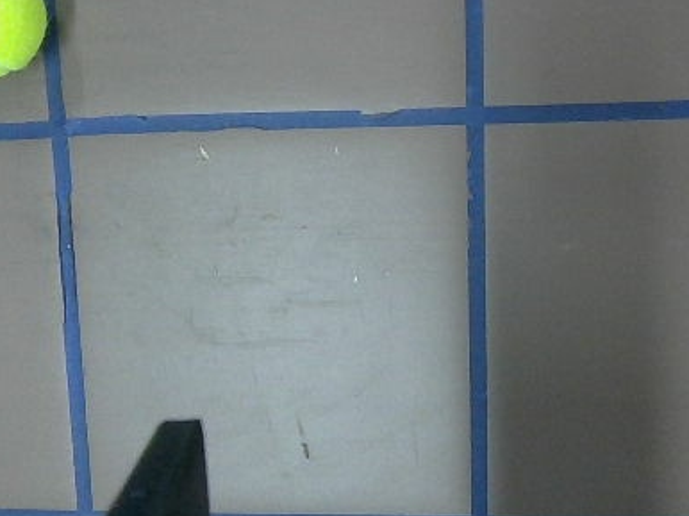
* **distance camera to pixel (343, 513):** 0.50 metres
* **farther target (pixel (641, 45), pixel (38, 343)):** Pixel (38, 343)
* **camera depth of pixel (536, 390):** 0.47 metres
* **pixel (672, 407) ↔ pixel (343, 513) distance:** 0.20 metres
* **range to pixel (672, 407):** 0.46 metres
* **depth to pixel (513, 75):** 0.45 metres
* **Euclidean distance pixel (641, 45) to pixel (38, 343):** 0.38 metres
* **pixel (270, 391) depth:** 0.49 metres
